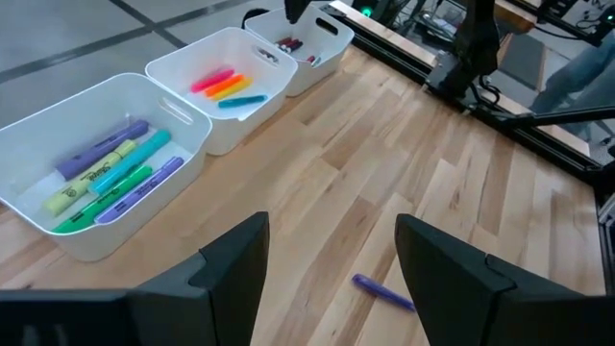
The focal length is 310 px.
Q: I wonder if the point at x=70, y=28 is further away from the camera than the point at x=329, y=132.
A: Yes.
Q: Along the viewing direction, how far away is the point at x=212, y=191 in cm?
A: 40.6 centimetres.
Q: Checking: how far is the point at x=194, y=183 from my camera right now in cm?
A: 40.6 centimetres.
Q: camera to the point at x=326, y=83 distance pls
I need it in cm.
A: 62.1 centimetres.
Q: Tell me the distance from the camera to the point at x=522, y=121. I need it in cm.
A: 65.9 centimetres.
